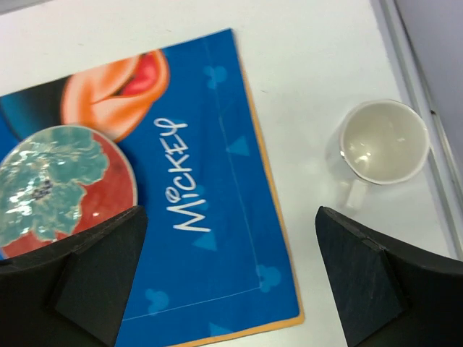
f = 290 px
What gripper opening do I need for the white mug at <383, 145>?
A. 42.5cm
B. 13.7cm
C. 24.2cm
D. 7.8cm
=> D
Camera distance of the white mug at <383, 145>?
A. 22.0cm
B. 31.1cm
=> B
